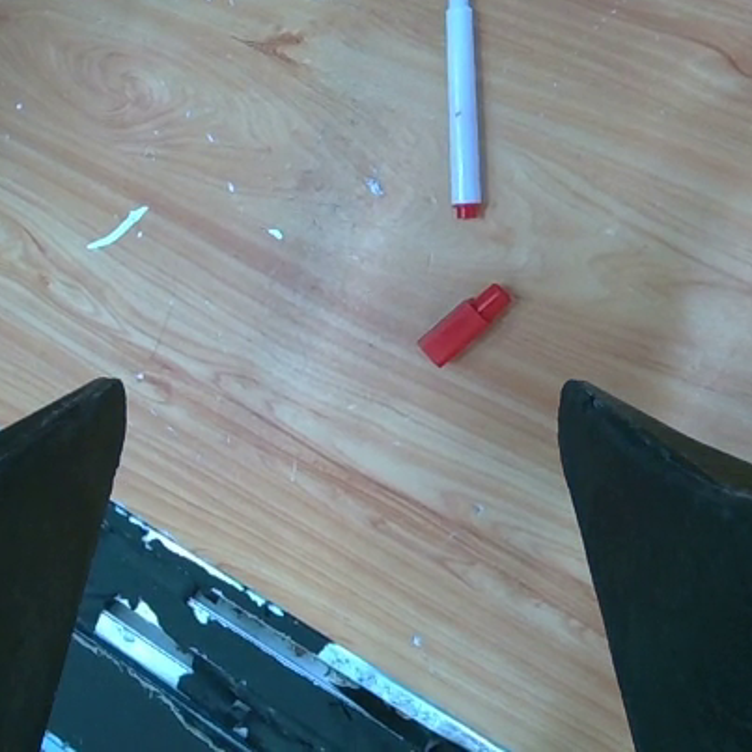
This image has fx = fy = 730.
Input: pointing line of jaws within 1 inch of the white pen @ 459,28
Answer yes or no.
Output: no
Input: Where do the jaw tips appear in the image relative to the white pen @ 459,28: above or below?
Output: below
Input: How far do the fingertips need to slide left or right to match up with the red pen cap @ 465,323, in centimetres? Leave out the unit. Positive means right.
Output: 4.7
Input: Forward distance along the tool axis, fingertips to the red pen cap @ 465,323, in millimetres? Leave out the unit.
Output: 72
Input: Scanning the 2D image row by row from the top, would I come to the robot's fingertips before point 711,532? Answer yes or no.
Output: yes
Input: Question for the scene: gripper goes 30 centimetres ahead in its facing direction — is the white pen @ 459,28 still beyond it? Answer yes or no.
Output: no
